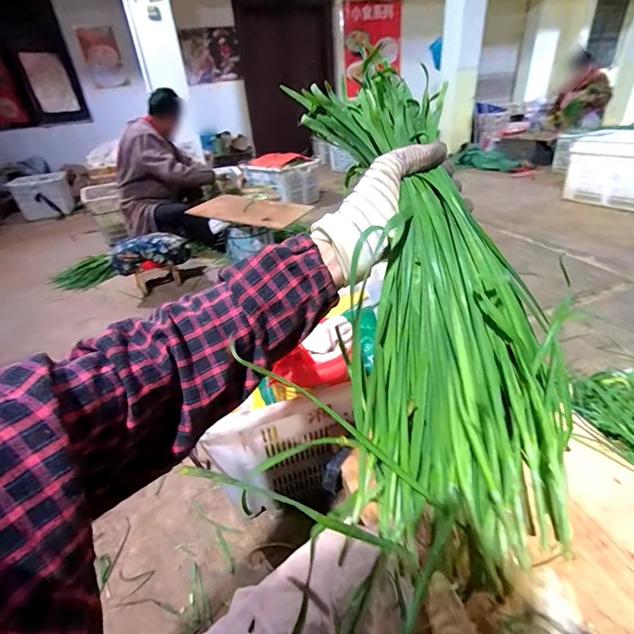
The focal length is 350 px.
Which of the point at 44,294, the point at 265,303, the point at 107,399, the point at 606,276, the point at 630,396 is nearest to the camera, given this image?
the point at 107,399

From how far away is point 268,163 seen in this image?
8.487ft

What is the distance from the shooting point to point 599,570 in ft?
1.482

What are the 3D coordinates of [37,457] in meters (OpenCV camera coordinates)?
(-0.149, 0.075, 0.188)

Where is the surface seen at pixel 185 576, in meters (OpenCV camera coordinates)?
(-0.261, 0.518, 0.700)

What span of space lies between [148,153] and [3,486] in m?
2.033

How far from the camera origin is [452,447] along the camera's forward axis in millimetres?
286

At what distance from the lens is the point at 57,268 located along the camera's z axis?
2.059m

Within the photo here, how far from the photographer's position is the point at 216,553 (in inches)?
28.70

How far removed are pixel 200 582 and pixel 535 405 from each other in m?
0.727

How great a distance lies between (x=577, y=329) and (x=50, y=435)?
4.661ft

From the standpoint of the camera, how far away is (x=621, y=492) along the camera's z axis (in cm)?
53.0

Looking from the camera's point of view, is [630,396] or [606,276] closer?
[630,396]

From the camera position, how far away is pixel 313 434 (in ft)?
2.271

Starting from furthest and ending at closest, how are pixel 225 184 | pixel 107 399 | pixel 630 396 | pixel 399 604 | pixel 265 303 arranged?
1. pixel 225 184
2. pixel 630 396
3. pixel 399 604
4. pixel 265 303
5. pixel 107 399

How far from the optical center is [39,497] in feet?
0.612

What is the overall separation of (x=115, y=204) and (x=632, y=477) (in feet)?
8.161

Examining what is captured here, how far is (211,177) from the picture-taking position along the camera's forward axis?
1997mm

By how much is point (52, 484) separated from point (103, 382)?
0.063 m

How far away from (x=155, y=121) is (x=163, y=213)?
47.0 cm

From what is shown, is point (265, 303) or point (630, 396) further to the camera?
point (630, 396)

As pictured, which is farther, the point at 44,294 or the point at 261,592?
the point at 44,294

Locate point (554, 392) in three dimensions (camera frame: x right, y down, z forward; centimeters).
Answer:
(20.4, 6.5, 30.2)
